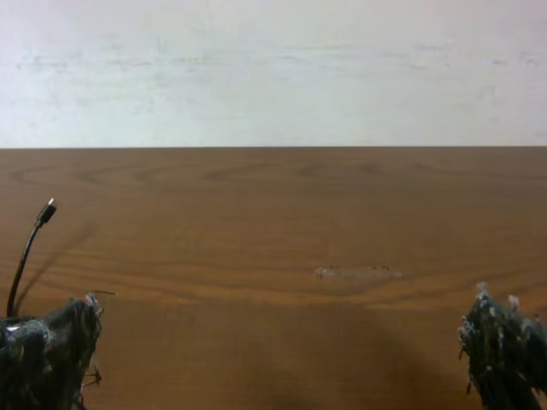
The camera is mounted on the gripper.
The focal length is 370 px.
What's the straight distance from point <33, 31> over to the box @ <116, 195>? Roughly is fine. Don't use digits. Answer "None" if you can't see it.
None
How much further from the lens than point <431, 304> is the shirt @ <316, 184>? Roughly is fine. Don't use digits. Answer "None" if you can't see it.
None
